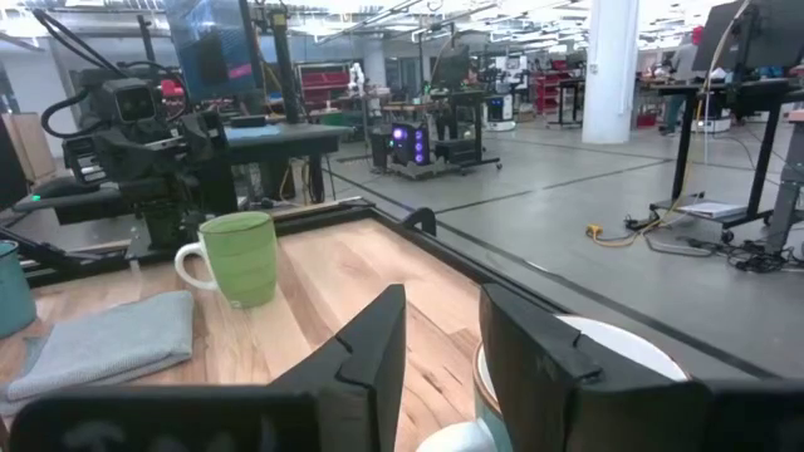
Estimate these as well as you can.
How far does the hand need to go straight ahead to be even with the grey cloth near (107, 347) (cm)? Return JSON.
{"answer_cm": 24.7}
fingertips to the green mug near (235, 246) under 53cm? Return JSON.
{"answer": true}
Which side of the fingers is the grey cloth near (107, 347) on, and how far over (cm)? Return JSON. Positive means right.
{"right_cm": -31.2}
